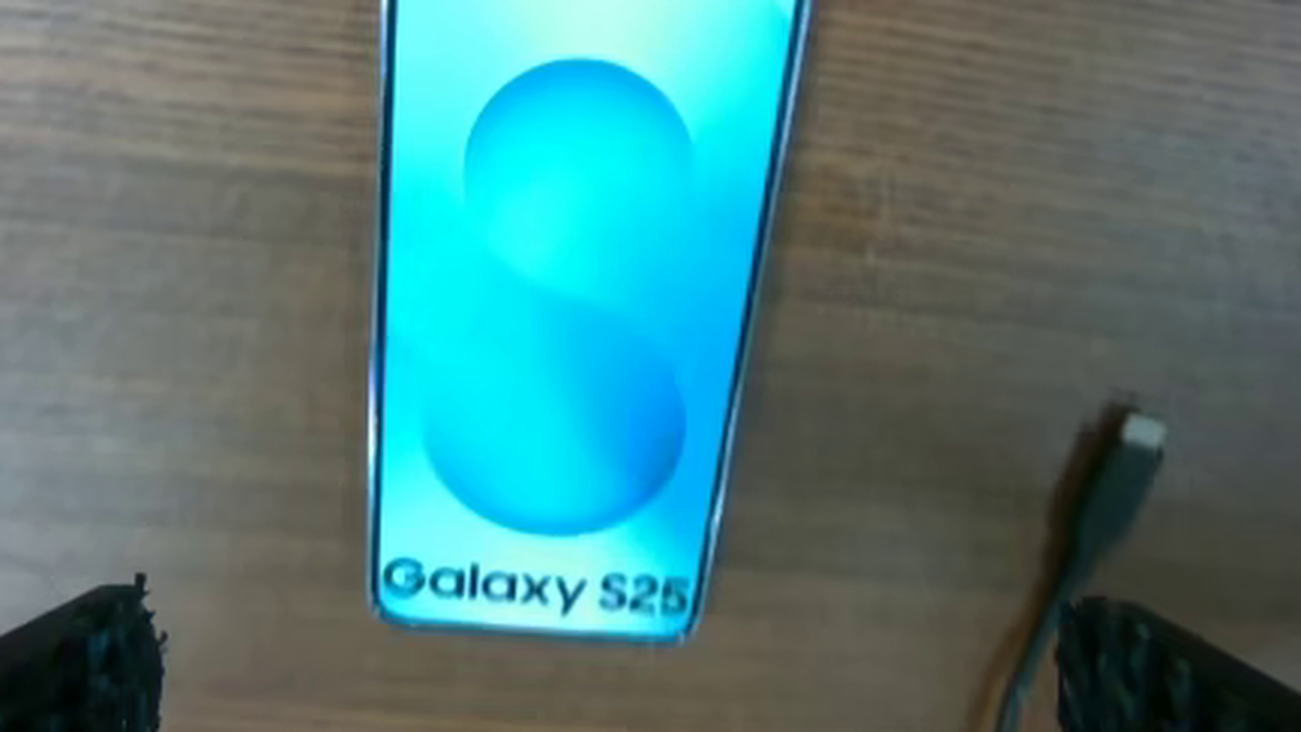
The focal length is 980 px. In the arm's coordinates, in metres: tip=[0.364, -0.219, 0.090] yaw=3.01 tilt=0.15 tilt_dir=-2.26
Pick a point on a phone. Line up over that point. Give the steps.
Phone: pixel (598, 16)
Where the gripper would land: (585, 325)
Gap right in the picture ≈ 0.003 m
Gap up in the picture ≈ 0.056 m
Picture right, in the arm's axes = (cos(yaw), sin(yaw)) = (cos(3.01), sin(3.01)) = (-0.991, 0.131)
Picture up, in the arm's axes = (-sin(yaw), cos(yaw)) = (-0.131, -0.991)
Move = gap right × picture right + gap up × picture up = 0.003 × (-0.991, 0.131) + 0.056 × (-0.131, -0.991) = (-0.010, -0.055) m
Target = tip + move = (0.364, -0.219) + (-0.010, -0.055) = (0.354, -0.274) m
Length of the move = √((-0.010)² + (-0.055)²) = 0.056 m
Already lined up (within 0.02 m)? 0.056 ≥ 0.02, so no
